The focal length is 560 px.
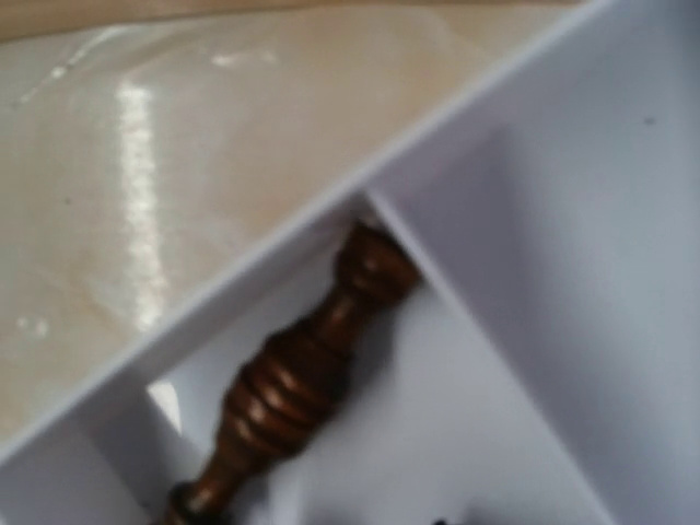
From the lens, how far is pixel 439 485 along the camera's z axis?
0.097m

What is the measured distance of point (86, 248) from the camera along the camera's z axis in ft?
0.352

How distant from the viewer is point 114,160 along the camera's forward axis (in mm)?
105

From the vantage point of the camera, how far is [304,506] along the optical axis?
0.102m

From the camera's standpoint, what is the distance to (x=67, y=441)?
4.12 inches

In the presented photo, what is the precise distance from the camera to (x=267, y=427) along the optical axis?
0.282ft

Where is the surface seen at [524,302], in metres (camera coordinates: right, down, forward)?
(0.031, 0.007, 0.093)

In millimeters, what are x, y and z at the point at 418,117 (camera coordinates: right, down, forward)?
(13, -26, 96)

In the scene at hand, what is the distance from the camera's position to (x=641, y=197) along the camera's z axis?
0.294ft

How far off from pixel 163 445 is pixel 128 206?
48mm

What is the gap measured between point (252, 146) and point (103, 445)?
0.069 meters

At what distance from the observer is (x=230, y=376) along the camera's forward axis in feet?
0.337

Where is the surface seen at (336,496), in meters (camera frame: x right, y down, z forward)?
(-0.002, 0.044, 0.101)

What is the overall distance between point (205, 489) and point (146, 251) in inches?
1.83

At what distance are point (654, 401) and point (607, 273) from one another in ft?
0.083

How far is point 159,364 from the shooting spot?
9.8cm

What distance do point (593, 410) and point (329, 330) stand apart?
0.050m

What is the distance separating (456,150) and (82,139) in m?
0.074
